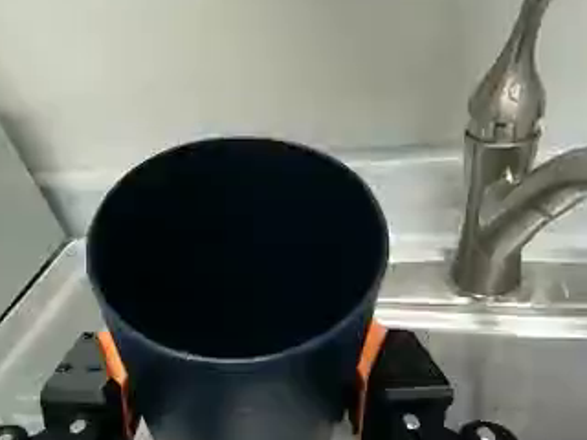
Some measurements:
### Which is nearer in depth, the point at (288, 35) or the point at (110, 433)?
The point at (110, 433)

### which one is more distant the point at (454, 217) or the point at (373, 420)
The point at (454, 217)

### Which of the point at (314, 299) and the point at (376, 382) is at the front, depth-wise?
The point at (376, 382)

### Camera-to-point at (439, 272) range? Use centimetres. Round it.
About 43 centimeters

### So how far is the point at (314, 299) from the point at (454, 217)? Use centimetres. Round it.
About 35 centimeters

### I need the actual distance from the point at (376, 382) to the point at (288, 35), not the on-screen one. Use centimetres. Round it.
About 37 centimeters

